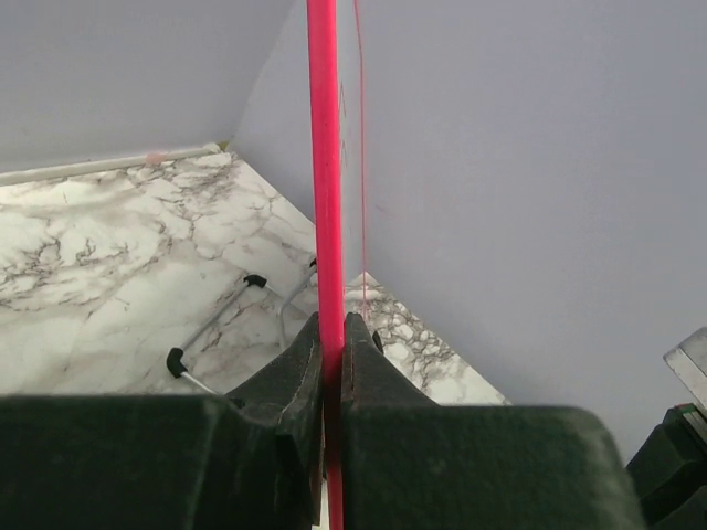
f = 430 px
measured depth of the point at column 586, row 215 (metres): 0.504
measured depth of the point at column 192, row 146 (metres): 0.606
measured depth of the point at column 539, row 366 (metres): 0.588
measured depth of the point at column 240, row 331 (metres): 0.416
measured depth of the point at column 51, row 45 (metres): 0.359
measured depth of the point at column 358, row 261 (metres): 0.630
